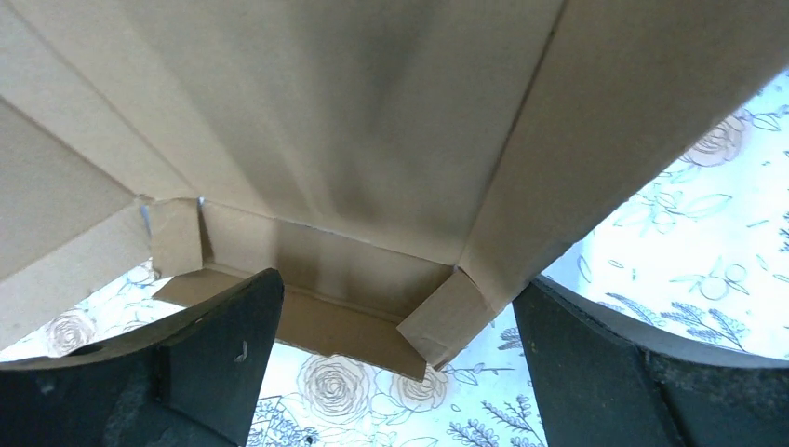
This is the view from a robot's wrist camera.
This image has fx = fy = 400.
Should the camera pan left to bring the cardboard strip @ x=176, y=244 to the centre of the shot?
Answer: Yes.
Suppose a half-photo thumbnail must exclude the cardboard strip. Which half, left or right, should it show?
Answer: Right.
